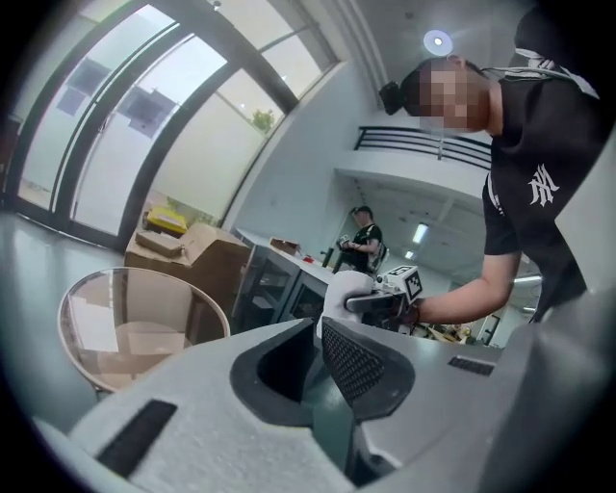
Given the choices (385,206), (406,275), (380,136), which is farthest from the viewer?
(385,206)

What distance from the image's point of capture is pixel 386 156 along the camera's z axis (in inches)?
80.83

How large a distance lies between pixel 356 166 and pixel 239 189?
1.969m

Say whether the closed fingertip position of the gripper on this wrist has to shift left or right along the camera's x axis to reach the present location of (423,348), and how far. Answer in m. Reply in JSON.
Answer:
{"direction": "right", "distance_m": 0.051}

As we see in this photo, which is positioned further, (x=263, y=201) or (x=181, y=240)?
(x=263, y=201)

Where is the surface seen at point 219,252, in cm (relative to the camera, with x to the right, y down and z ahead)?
(-59.4, 4.8, 84.2)

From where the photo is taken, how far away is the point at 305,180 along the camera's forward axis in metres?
2.153

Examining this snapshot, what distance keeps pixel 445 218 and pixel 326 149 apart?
2.638 m

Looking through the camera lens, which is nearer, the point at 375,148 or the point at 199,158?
the point at 199,158

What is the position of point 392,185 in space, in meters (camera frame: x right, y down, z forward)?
(1.595, -1.200, 2.564)

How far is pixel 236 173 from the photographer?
1.636 m

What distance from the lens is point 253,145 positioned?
1.658 meters

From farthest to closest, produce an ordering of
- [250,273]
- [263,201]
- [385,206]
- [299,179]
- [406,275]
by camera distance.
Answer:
1. [385,206]
2. [299,179]
3. [263,201]
4. [250,273]
5. [406,275]

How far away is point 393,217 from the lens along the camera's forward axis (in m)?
3.584

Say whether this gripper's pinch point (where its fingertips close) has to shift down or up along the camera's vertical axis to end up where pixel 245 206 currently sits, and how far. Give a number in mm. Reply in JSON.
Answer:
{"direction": "up", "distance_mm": 509}

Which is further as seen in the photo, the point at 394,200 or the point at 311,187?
the point at 394,200

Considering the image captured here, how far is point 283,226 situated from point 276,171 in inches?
31.22

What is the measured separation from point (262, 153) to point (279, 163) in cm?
29.2

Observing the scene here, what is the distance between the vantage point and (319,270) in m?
0.925

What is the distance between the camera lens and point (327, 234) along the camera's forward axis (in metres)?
3.174

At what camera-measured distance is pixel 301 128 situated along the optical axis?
1724 mm

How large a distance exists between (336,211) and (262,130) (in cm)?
210.4

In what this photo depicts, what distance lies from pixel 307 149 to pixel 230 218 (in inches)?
58.21

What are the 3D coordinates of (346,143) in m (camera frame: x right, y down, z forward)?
(0.710, -2.077, 2.574)

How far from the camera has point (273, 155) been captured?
1.607 metres

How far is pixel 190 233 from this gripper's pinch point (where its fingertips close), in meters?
1.306

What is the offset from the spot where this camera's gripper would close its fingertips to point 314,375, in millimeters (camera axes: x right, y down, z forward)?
(3, 650, 522)
